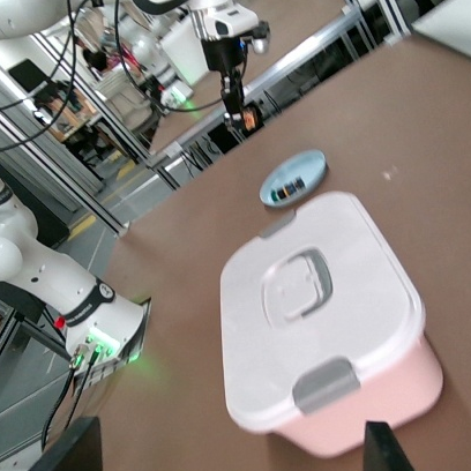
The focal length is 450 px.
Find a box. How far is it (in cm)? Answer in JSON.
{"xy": [356, 336], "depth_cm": 44.3}
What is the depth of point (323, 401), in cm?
42.8
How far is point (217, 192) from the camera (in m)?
1.361
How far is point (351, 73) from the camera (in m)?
1.367
